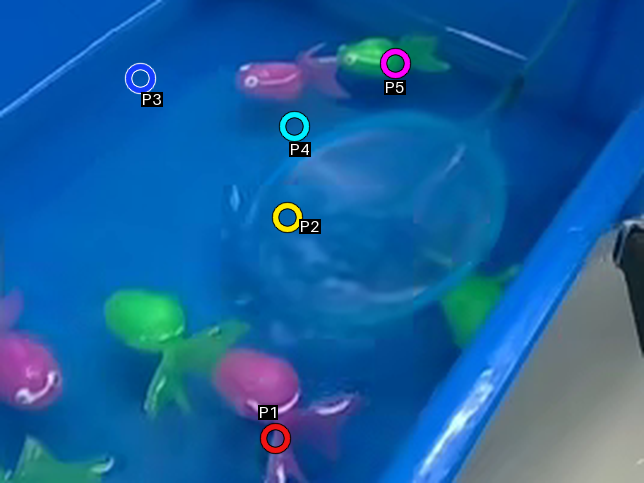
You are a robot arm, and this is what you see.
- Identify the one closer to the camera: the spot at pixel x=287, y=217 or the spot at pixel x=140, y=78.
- the spot at pixel x=287, y=217
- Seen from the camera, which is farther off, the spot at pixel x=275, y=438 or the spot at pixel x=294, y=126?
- the spot at pixel x=294, y=126
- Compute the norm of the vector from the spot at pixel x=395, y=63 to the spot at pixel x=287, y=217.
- 0.092 m
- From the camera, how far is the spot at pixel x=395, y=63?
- 0.342 m
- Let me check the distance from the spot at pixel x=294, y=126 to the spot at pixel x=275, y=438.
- 0.126 m
